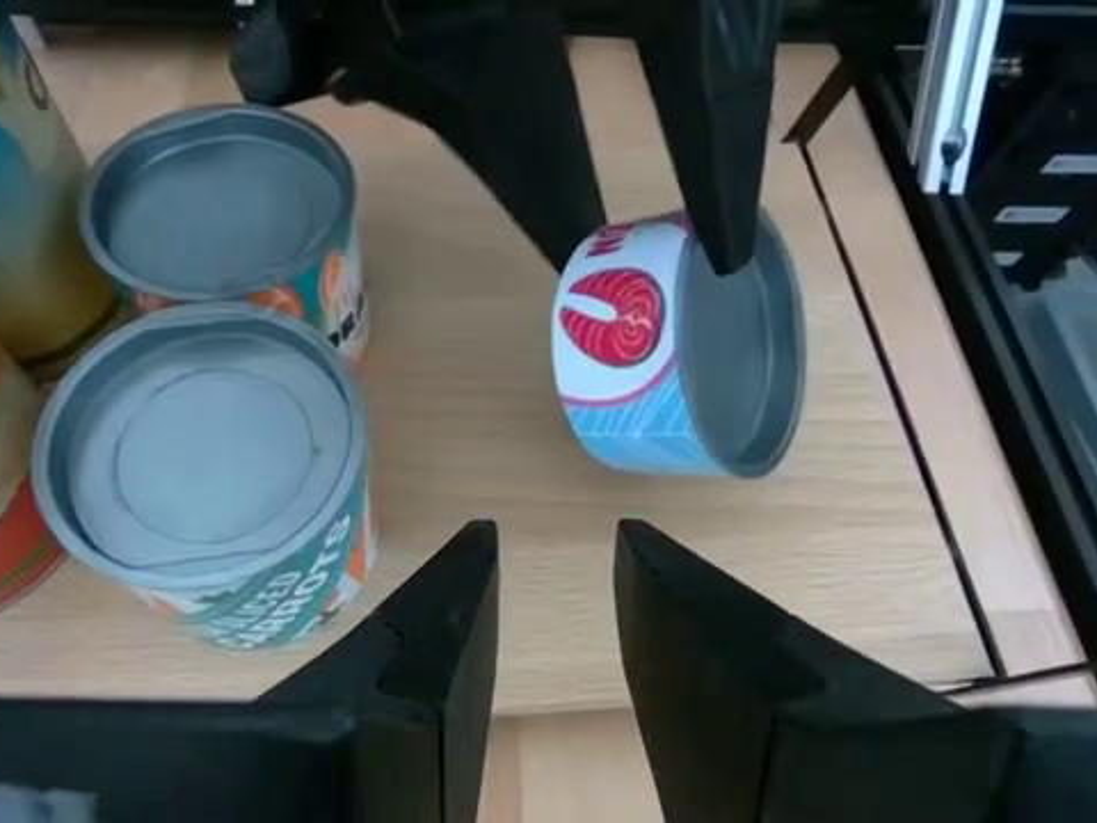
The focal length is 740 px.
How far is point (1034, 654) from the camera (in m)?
0.238
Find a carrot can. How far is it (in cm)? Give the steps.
Pixel: (206, 483)
Opposite edges: (141, 595), (306, 324)
Span in pixels = sqrt((306 - 141)^2 + (595 - 324)^2) = 317 px
True span: about 6.4 cm
Distance from the camera = focal length * true span / span in pixels = 740 * 6.4 / 317 = 14.9 cm
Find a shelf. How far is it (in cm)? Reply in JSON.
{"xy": [547, 595], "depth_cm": 19.6}
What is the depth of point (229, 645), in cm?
18.0
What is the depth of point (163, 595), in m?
0.139
